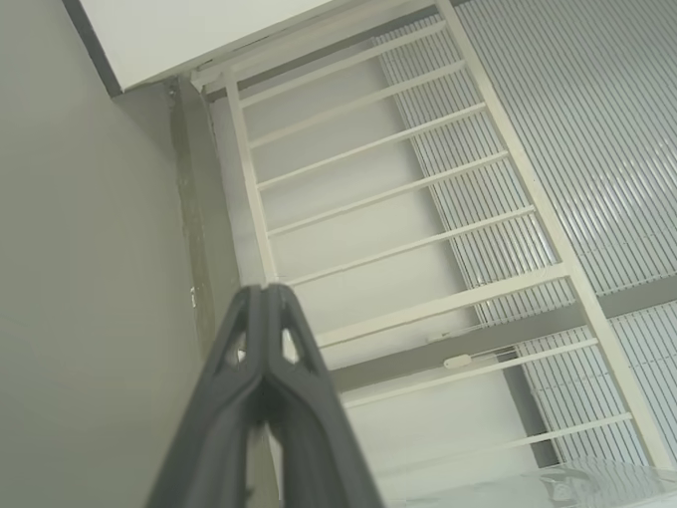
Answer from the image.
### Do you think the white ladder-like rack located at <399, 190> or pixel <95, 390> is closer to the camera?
Pixel <95, 390>.

